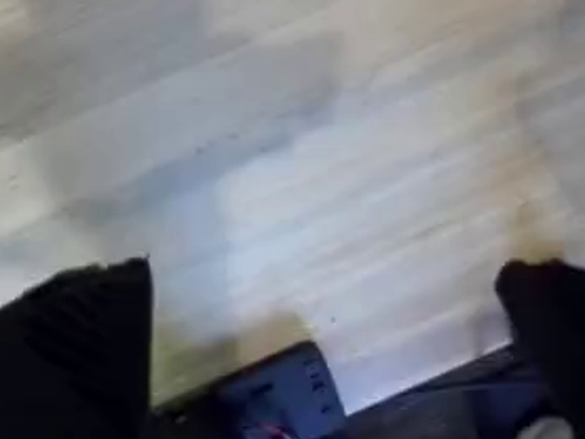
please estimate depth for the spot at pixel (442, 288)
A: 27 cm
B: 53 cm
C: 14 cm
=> B: 53 cm
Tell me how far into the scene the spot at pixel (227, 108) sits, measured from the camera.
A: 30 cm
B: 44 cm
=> B: 44 cm
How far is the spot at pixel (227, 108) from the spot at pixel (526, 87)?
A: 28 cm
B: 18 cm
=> B: 18 cm
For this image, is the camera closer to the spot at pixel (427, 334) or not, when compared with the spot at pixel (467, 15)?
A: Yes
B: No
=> B: No
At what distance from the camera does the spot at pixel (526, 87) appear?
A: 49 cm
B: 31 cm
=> A: 49 cm
